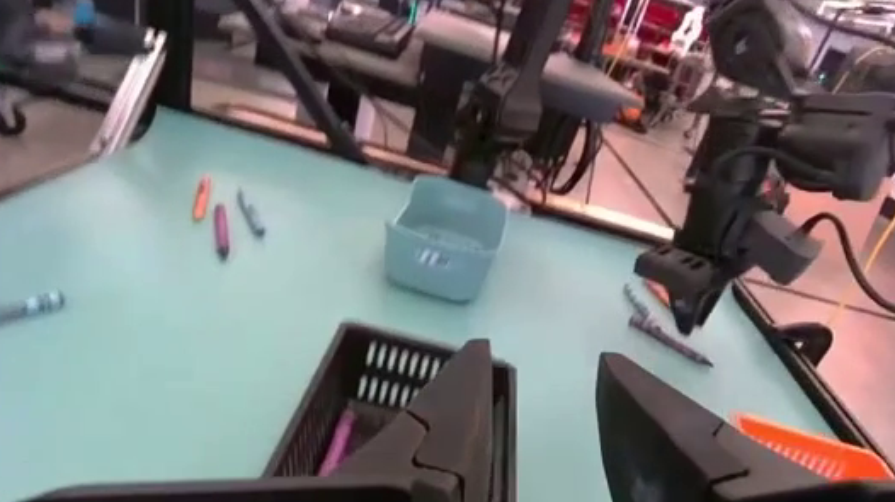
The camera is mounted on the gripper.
If the hand keeps moving straight where it points, how far until the fingertips are level with the orange bin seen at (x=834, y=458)?
=> around 21.2 centimeters
is the orange bin more right than the gripper fingers
Reply YES or NO.
=> YES
